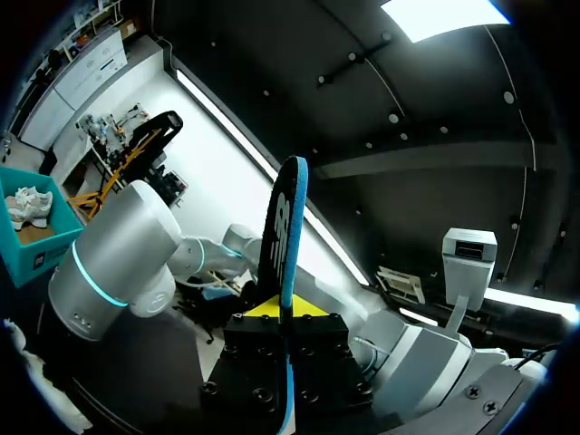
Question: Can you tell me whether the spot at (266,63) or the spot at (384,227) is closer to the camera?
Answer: spot at (266,63)

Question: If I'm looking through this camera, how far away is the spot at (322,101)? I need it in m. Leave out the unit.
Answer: 2.23

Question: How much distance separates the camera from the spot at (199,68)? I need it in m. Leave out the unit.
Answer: 2.15

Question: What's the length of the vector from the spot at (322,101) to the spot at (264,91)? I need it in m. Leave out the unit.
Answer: 1.13

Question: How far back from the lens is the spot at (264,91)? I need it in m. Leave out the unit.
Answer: 2.68

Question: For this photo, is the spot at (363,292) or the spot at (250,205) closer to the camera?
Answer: spot at (250,205)

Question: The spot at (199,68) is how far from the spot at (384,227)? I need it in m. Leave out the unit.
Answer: 4.42

